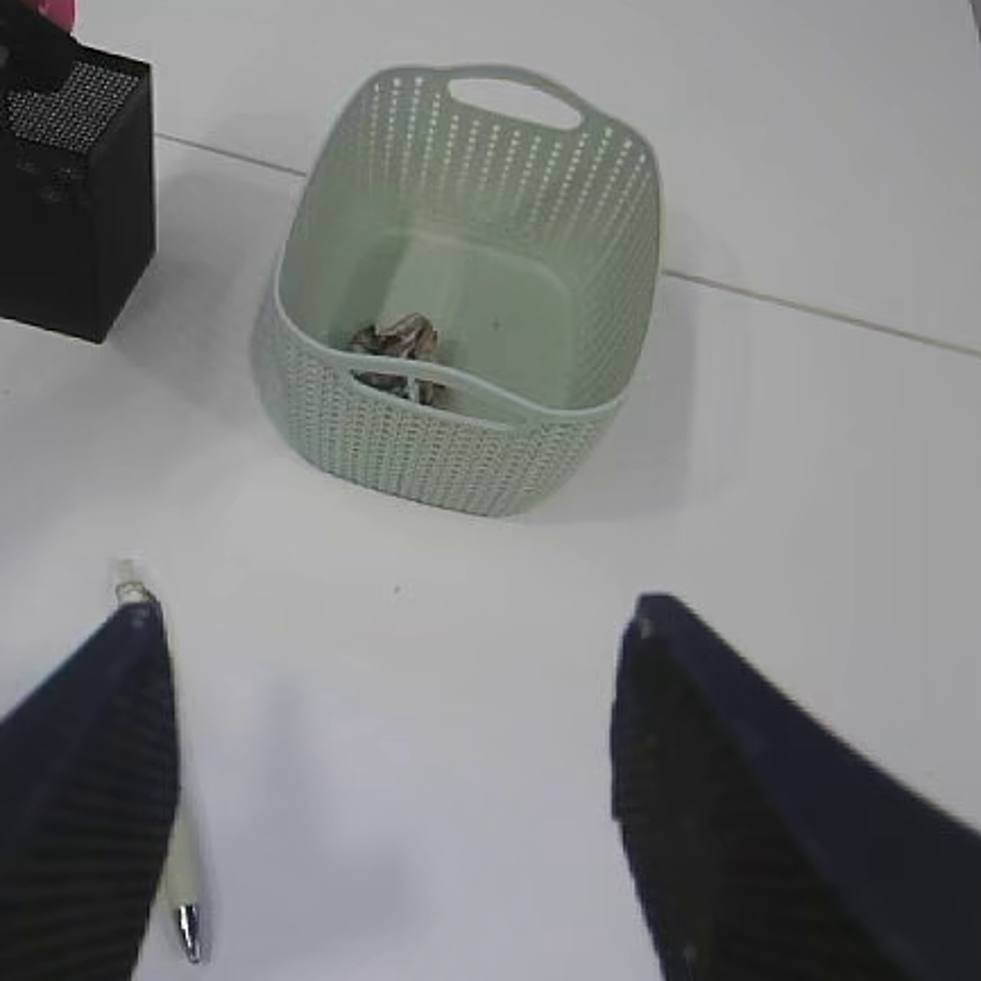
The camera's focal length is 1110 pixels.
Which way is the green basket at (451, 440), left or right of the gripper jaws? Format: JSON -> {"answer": "right"}
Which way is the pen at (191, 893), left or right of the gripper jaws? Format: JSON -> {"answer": "left"}
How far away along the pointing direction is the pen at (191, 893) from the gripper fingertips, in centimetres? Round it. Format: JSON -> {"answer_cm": 16}
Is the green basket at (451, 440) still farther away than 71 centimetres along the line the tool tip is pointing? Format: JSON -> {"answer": false}
